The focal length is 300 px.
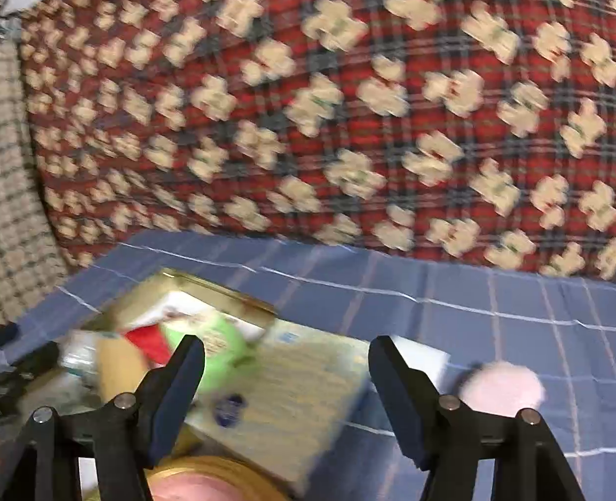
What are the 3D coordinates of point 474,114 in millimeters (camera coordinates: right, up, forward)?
(209, 168, 308)

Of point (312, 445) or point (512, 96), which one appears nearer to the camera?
point (312, 445)

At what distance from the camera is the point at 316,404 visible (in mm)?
186

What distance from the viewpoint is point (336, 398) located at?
0.19 meters

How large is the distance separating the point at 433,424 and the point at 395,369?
0.03 meters

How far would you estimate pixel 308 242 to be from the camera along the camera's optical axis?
500 mm

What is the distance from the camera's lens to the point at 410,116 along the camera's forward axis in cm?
33.8

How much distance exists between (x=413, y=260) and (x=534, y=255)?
201mm

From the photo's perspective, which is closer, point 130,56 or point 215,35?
point 215,35

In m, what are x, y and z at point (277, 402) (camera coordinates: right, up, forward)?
(-0.020, -0.104, 0.190)

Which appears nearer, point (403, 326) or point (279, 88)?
point (403, 326)

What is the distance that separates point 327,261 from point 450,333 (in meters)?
0.21

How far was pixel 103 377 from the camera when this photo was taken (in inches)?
7.26

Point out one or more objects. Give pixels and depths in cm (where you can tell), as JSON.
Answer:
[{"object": "pompom", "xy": [506, 388], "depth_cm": 18.6}, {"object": "blue cloth", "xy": [553, 341]}]

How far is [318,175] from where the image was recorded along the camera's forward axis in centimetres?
42.4

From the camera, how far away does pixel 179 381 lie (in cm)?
8.5

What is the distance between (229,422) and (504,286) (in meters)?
0.38

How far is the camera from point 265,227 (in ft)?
1.69
